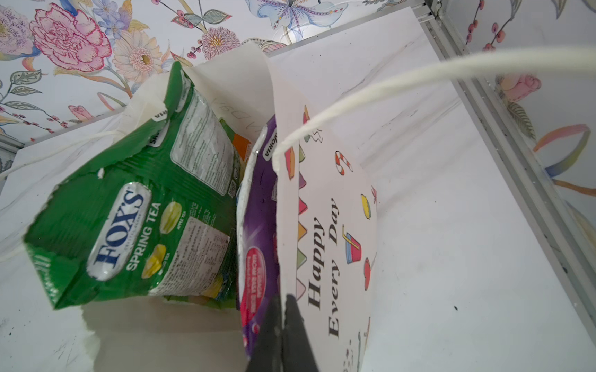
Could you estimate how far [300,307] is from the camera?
11.9cm

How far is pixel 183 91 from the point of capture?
0.478ft

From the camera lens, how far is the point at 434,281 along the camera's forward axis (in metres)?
0.318

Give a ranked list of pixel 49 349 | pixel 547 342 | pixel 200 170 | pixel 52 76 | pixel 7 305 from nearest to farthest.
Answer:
pixel 200 170
pixel 547 342
pixel 49 349
pixel 7 305
pixel 52 76

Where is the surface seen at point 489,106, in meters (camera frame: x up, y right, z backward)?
(0.126, 0.319, -0.413)

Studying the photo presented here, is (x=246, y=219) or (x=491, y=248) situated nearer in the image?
(x=246, y=219)

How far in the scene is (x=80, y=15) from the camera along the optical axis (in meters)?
0.410

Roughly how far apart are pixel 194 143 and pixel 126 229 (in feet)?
0.221

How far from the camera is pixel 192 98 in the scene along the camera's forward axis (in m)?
0.153

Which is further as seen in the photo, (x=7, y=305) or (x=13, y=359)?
(x=7, y=305)

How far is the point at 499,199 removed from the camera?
332 mm

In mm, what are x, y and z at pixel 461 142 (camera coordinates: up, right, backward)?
(61, 242, -366)

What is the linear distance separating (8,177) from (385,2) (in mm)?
1062

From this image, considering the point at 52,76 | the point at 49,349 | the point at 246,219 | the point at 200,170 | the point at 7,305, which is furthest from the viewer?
the point at 52,76

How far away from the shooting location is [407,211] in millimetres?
351

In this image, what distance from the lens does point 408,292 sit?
0.319 metres

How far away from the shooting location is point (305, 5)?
19.06 inches

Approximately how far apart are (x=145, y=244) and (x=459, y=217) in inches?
14.54

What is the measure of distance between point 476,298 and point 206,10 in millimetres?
633

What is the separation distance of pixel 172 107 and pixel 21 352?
0.619 metres

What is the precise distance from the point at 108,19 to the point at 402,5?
604 mm

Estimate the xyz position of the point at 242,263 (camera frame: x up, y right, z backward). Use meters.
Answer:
(-0.034, -0.027, -0.109)

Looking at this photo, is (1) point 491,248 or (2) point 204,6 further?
(2) point 204,6
